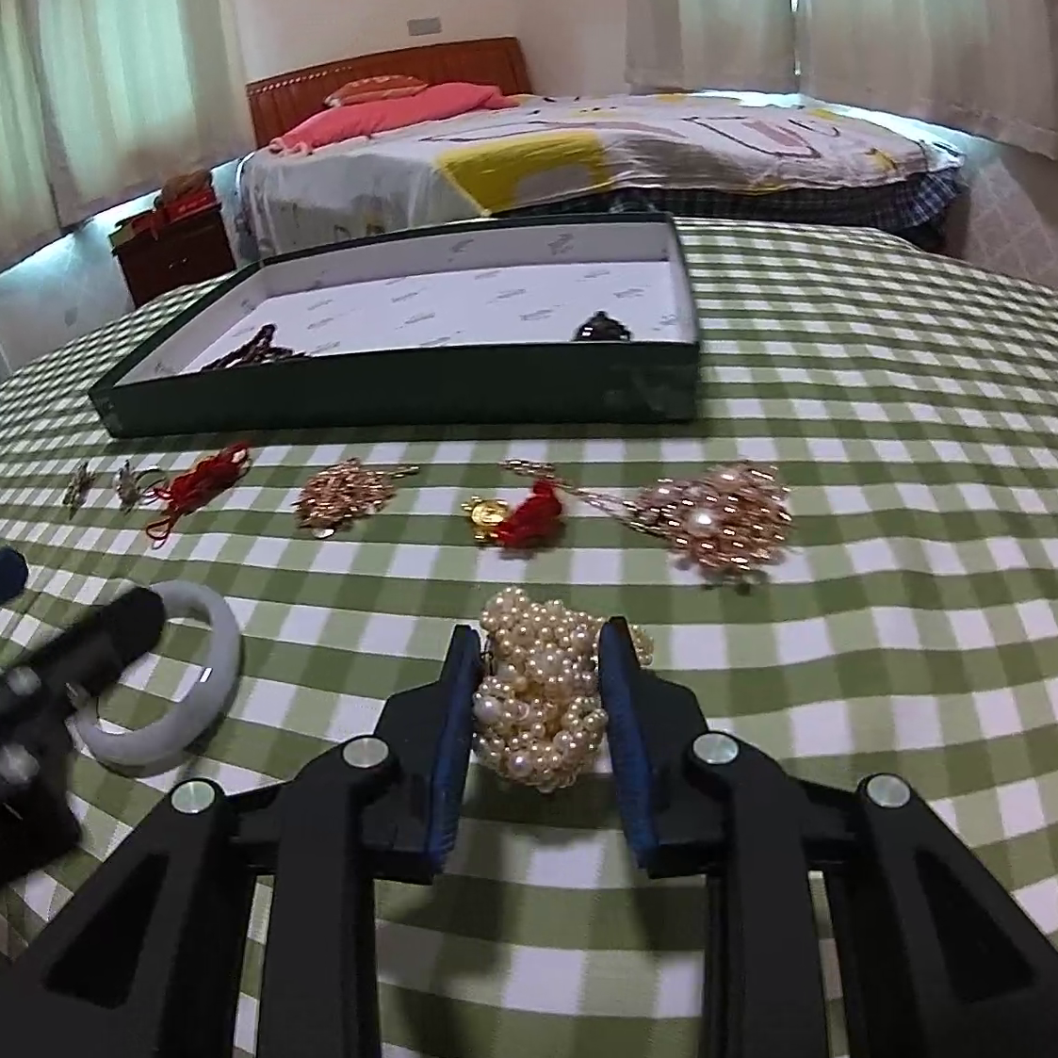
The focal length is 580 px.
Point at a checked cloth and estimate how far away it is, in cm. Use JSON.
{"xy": [971, 608], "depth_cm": 13.6}
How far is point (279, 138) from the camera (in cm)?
181.8
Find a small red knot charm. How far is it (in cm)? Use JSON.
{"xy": [532, 522], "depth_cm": 17.7}
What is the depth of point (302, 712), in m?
0.14
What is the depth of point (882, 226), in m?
1.01
